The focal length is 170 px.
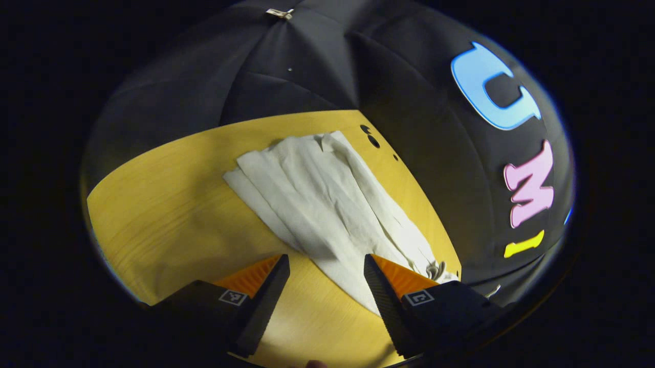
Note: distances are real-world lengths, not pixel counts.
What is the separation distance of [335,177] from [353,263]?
0.442 ft

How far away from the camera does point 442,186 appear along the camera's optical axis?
20.48 inches

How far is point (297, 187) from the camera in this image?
0.18 m

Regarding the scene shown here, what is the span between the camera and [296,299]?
0.375 feet

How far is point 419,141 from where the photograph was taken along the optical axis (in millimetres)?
495

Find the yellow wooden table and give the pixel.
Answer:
(169, 214)

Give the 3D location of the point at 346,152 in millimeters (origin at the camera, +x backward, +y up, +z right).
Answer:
(-263, 64, 31)

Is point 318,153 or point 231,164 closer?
point 231,164

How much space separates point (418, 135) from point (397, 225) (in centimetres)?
39.2

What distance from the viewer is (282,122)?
0.24 m

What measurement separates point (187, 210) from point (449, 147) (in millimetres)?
638

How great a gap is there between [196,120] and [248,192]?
50.5cm

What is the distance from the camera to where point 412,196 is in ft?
1.50

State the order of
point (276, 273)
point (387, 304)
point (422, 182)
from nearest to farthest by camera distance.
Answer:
point (387, 304) < point (276, 273) < point (422, 182)

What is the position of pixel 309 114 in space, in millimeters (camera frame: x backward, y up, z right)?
(-320, 175, -37)

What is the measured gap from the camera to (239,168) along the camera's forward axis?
15.4 cm

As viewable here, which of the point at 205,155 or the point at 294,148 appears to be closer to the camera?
the point at 205,155

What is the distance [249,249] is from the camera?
12.2 centimetres
